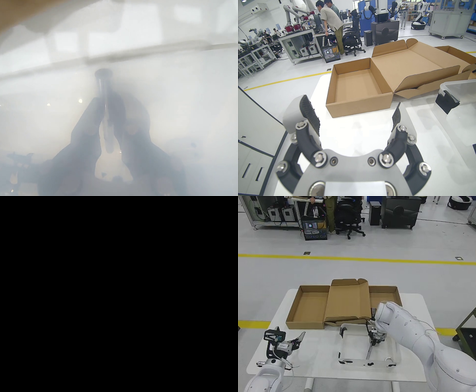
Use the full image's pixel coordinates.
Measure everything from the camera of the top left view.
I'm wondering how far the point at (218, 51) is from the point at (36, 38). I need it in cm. 12.8
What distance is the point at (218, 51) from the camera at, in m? 0.077
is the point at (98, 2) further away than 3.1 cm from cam Yes
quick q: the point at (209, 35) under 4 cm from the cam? No
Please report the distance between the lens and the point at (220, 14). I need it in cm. 6.2
